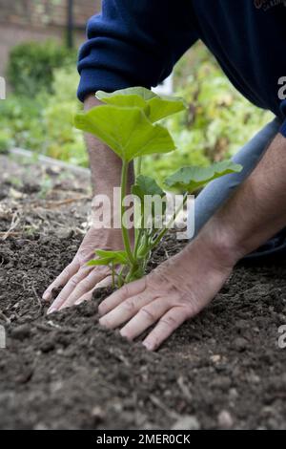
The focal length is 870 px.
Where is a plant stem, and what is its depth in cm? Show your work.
Position in the image: (122, 213)
Edge pixels: (122, 160), (132, 264)
Size in pixels = sqrt((132 - 122)^2 + (264 - 160)^2) = 104 px
Physical size: about 13.8 cm
Distance = focal length * physical size / size in pixels = 870 * 13.8 / 104 = 115.4 cm
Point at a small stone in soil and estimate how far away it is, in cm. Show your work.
Position in the image: (186, 423)
Edge pixels: (172, 426), (198, 422)
Size in pixels = sqrt((198 - 172)^2 + (426 - 422)^2) = 26 px
Physical size: about 3.0 cm
Distance = focal length * physical size / size in pixels = 870 * 3.0 / 26 = 100.4 cm
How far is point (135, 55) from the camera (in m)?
1.462
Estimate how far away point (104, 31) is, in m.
1.445
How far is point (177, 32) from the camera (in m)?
1.500
